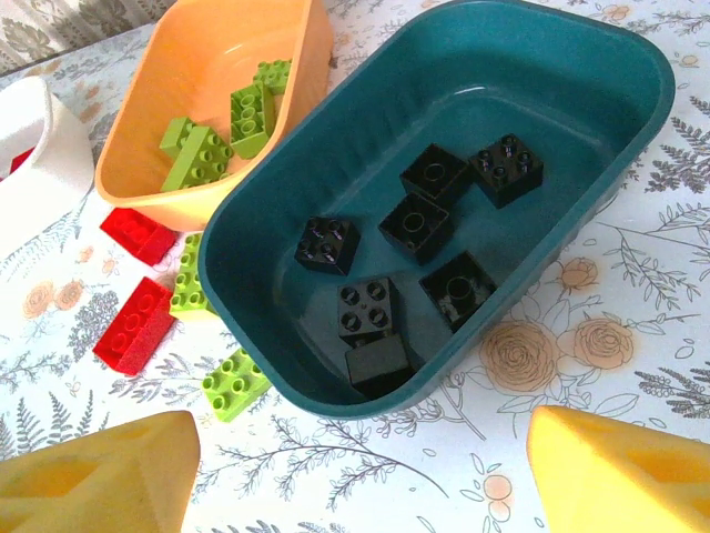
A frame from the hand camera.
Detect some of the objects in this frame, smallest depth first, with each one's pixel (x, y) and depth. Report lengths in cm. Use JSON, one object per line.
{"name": "black toy block", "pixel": [377, 369], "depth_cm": 21.4}
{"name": "black toy block", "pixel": [457, 289], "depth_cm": 23.5}
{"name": "black toy block", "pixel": [366, 309], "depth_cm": 24.6}
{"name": "black toy block", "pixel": [506, 170], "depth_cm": 25.0}
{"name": "dark teal plastic bin", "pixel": [587, 96], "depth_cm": 25.2}
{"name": "green toy block", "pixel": [236, 382], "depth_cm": 26.4}
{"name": "black toy block", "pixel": [418, 228], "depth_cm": 26.6}
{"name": "black toy block", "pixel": [330, 245], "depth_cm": 27.1}
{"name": "black toy block", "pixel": [437, 174], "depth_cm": 27.1}
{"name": "green toy block", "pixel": [189, 302], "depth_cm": 29.2}
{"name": "red toy block", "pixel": [139, 328], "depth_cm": 30.2}
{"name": "red toy block", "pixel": [145, 239], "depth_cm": 33.8}
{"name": "green toy block", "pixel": [204, 157], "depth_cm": 34.2}
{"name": "green toy block", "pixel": [252, 107], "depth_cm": 36.1}
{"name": "green toy block", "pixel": [178, 130], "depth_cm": 36.3}
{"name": "green toy block", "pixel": [275, 74], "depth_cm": 37.8}
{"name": "white bin", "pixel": [59, 170], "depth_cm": 39.2}
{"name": "orange plastic bin", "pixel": [199, 52], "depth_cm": 42.4}

